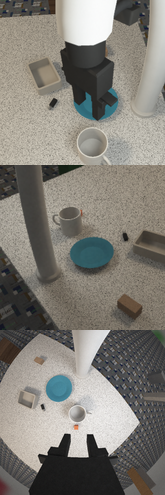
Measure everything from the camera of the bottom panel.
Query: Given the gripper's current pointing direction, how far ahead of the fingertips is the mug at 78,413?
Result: 11.7 in
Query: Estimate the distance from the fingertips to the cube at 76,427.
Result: 11.4 in
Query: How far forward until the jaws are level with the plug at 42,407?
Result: 11.0 in
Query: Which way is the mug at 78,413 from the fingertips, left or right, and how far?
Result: 0.4 in left
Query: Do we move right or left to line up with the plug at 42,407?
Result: left
